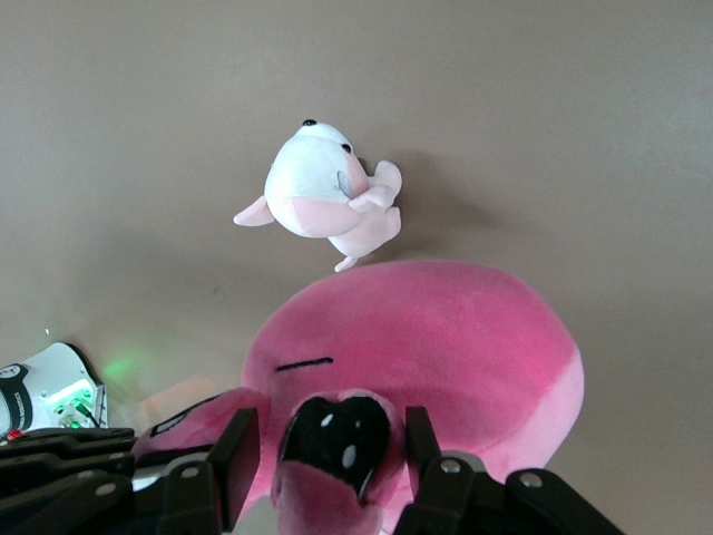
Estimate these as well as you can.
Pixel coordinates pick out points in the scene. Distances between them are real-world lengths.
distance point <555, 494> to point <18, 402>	1.008 meters
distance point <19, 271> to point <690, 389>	1.225 meters
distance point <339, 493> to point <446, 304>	0.081 meters
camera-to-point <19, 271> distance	0.956 meters
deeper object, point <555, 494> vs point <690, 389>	point <690, 389>
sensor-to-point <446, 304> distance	0.170 meters
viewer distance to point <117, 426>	0.924 meters
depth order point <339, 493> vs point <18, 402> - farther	point <18, 402>
